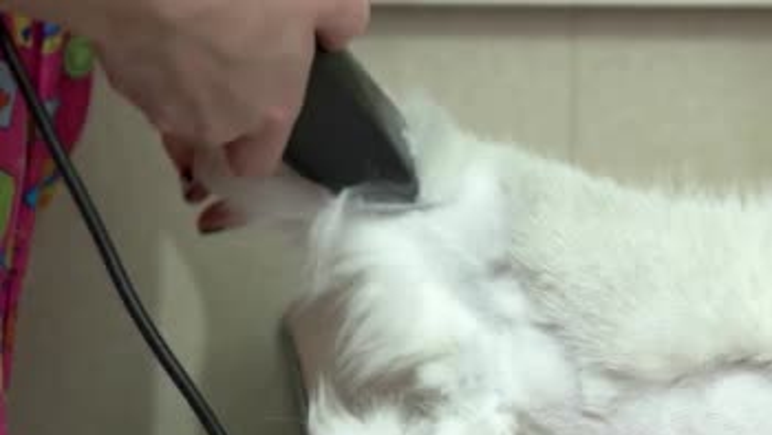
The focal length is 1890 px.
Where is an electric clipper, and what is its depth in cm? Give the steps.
Pixel: (351, 133)
Edges: (316, 51), (389, 202)
Size in pixels = sqrt((389 - 316)^2 + (202 - 51)^2) = 168 px
Real size ≈ 7.7 cm
Distance from the camera = focal length * real size / size in pixels = 1890 * 7.7 / 168 = 86.6 cm
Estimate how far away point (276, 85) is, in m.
0.813
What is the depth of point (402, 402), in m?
0.874
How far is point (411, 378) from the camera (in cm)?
86.8
